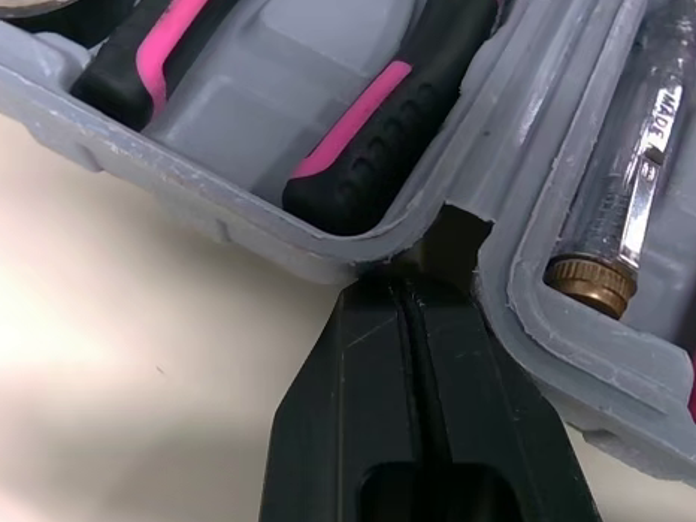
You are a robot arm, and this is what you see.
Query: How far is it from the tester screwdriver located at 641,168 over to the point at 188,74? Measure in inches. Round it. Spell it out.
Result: Three inches
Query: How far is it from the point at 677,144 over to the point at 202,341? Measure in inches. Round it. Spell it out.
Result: Three inches
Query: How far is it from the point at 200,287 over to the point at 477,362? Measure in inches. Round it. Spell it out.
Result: Two inches
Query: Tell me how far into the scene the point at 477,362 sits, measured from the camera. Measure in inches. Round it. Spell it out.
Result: Three inches
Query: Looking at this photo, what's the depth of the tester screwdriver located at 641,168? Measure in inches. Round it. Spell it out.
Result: Four inches
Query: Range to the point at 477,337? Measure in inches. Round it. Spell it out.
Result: Three inches
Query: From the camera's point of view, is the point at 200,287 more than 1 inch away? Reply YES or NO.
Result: YES
